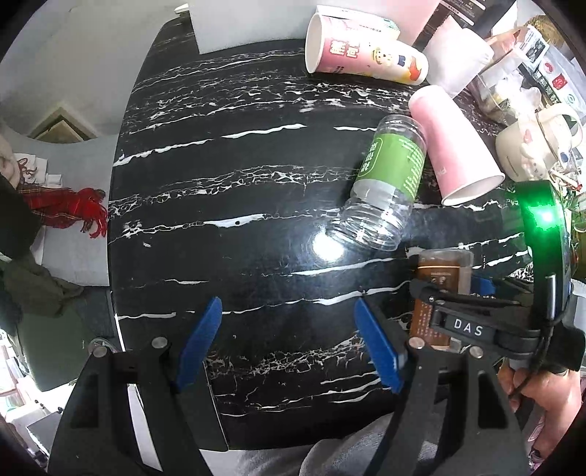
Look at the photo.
Estimate the true distance between the printed paper cup at pixel (363, 55) and point (335, 357). I need it in metres. No need to be exact.
0.34
